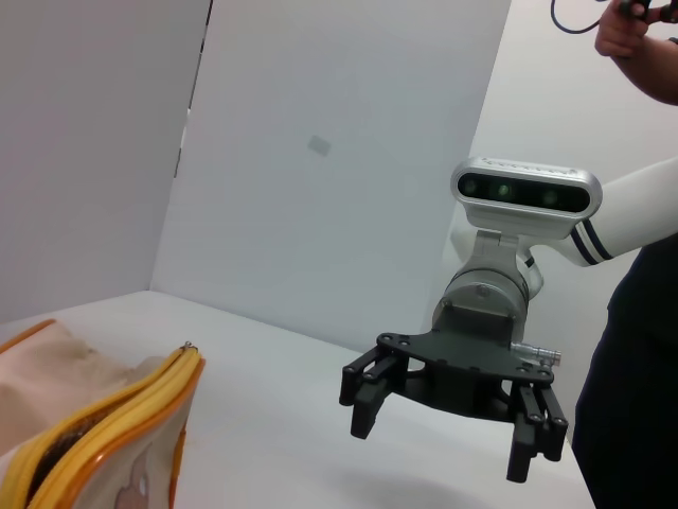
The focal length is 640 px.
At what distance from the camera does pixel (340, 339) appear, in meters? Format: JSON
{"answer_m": 0.926}
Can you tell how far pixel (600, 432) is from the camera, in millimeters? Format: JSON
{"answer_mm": 994}
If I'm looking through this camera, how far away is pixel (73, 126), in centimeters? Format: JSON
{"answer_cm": 70.4}
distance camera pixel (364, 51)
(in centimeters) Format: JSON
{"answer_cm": 88.1}
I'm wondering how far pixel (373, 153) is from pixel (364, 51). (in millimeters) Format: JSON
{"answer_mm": 137}
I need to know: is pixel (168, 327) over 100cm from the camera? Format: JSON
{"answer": false}
